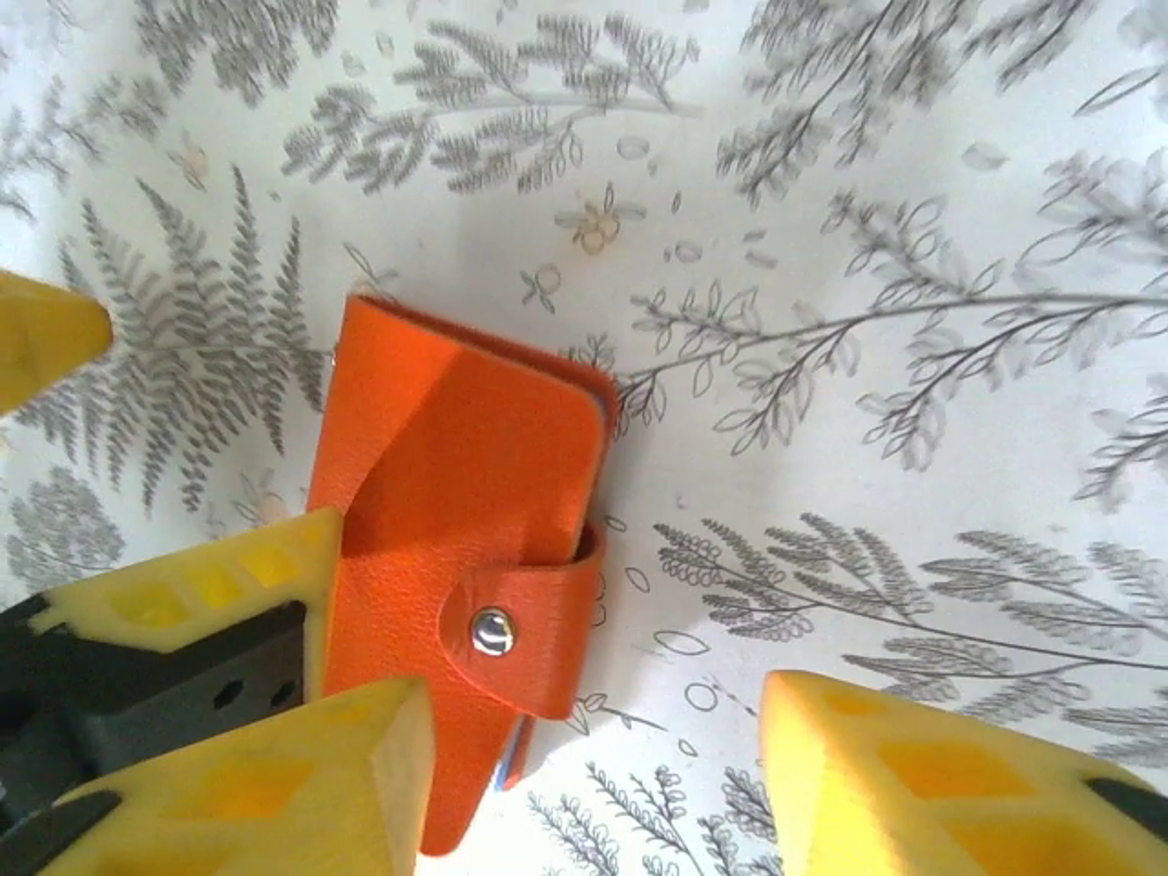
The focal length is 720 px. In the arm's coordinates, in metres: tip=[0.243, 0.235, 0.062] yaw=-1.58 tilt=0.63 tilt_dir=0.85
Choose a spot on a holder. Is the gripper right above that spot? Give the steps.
Holder: at (457, 491)
Going straight down, the gripper lands at: (721, 609)
Error right in the image ≈ -0.049 m
Error up in the image ≈ 0.023 m
Image right, in the arm's axes = (cos(yaw), sin(yaw)) = (cos(-1.58), sin(-1.58)) = (-0.009, -1.000)
Image up, in the arm's axes = (-sin(yaw), cos(yaw)) = (1.000, -0.009)
Move = error right * image right + error up * image up = -0.049 * (-0.009, -1.000) + 0.023 * (1.000, -0.009) = (0.023, 0.049) m
Target = tip + move = (0.243, 0.235) + (0.023, 0.049) = (0.266, 0.284) m
Distance to move = sqrt(0.023^2 + 0.049^2) = 0.054 m
Lined up (within 0.02 m)? 0.054 >= 0.02, so no
